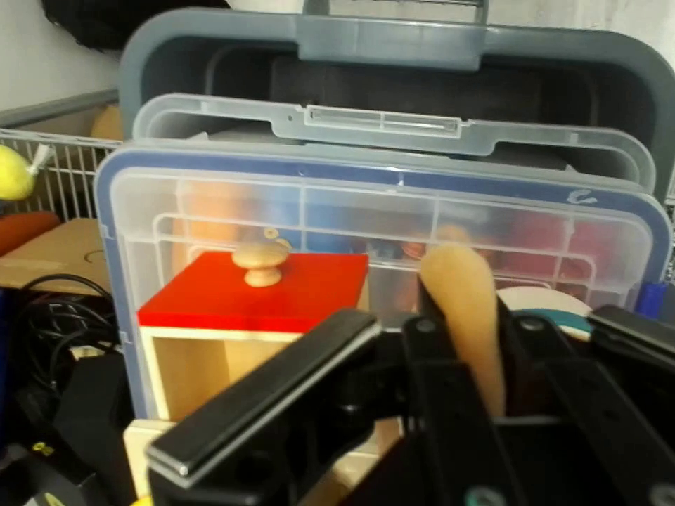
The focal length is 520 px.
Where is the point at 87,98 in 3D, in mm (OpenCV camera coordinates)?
(-535, -332, 1136)

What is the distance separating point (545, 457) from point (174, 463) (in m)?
0.061

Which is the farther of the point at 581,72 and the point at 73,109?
the point at 73,109

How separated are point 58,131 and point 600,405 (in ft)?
3.863

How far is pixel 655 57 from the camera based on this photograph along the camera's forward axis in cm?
33.0

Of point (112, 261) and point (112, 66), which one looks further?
point (112, 66)

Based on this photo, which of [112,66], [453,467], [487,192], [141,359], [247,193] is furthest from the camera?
[112,66]

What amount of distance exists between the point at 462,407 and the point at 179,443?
48 millimetres

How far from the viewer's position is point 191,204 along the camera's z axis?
357 mm

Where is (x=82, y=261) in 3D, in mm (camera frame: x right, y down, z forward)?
(-312, 10, 650)

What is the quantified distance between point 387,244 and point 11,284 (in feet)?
1.549

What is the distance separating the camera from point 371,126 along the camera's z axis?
37.7 centimetres

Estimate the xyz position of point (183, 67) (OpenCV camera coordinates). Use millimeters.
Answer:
(-132, -160, 451)

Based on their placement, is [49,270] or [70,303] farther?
[49,270]

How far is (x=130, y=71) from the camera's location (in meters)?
0.406

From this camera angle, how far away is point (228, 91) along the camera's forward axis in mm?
538

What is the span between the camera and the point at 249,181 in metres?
0.342

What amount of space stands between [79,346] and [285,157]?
1.288 feet

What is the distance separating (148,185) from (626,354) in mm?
316

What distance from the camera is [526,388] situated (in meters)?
0.112

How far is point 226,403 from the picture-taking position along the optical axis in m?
0.100

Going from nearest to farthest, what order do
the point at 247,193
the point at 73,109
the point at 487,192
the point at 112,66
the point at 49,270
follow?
the point at 487,192, the point at 247,193, the point at 49,270, the point at 73,109, the point at 112,66

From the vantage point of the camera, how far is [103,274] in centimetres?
61.5
